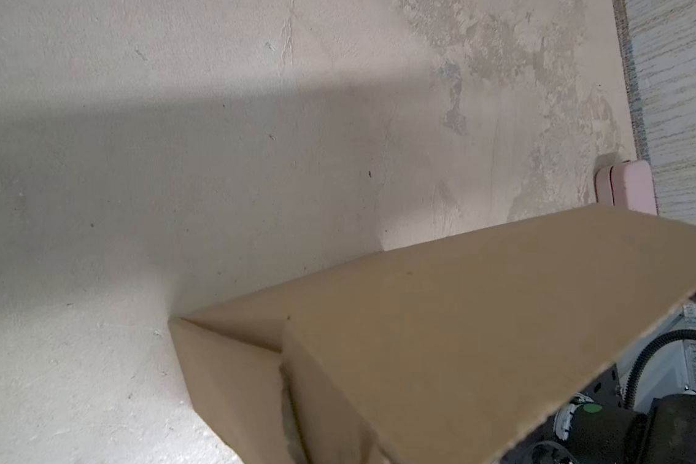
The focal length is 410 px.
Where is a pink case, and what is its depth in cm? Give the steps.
Pixel: (624, 185)
Edge pixels: (596, 194), (653, 186)
Size in the image = sqrt((653 - 596)**2 + (194 - 186)**2) = 58 px
Physical size ~ 6.5 cm
Distance from the camera = focal length * physical size / size in the image = 410 * 6.5 / 58 = 45.9 cm
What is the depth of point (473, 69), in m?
0.359
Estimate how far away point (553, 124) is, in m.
0.421
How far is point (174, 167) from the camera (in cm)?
22.7
